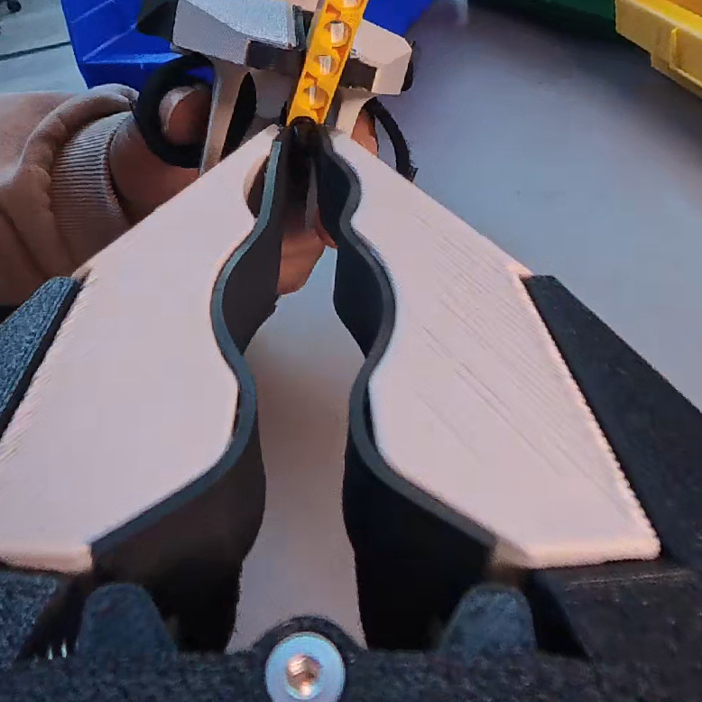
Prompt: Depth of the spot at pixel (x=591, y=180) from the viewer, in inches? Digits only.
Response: 14.3

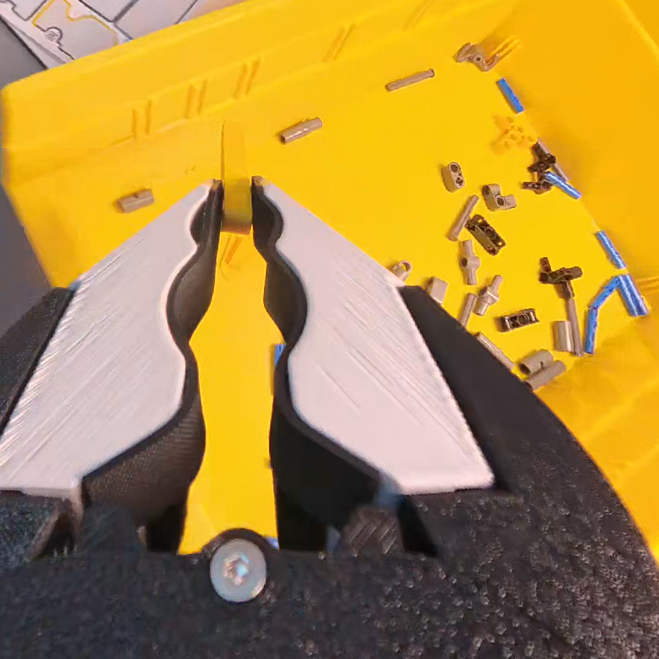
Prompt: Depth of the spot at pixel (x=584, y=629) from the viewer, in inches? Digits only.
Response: 2.4

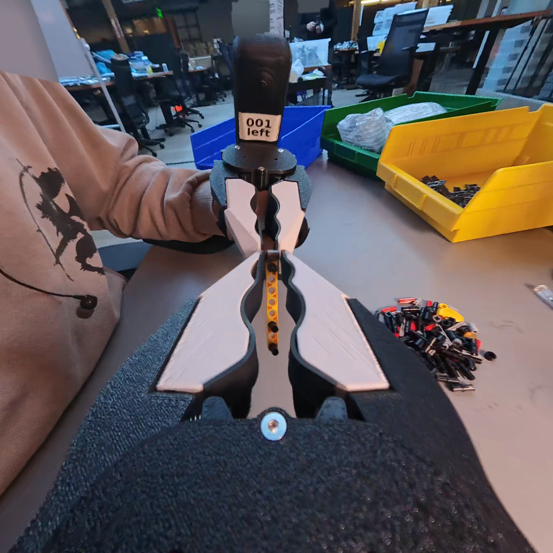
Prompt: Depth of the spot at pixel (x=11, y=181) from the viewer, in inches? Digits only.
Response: 7.6

